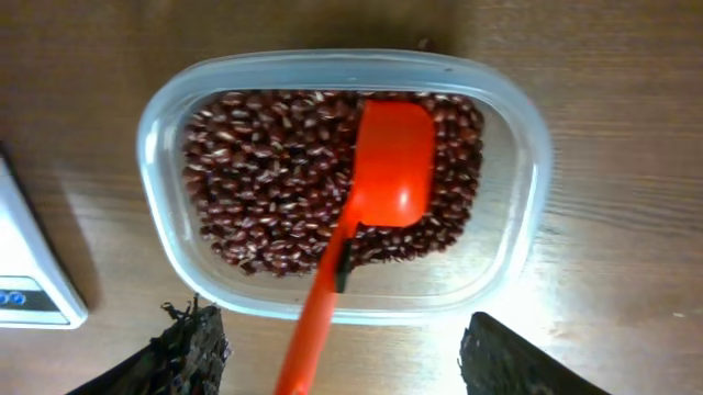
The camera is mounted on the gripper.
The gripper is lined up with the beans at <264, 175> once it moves four centimetres left and one centimetre up.
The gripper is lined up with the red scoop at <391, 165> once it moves two centimetres right and two centimetres up.
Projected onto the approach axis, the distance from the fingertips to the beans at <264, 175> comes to eight centimetres.
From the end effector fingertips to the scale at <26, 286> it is twenty-nine centimetres.
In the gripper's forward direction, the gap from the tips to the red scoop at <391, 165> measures six centimetres.
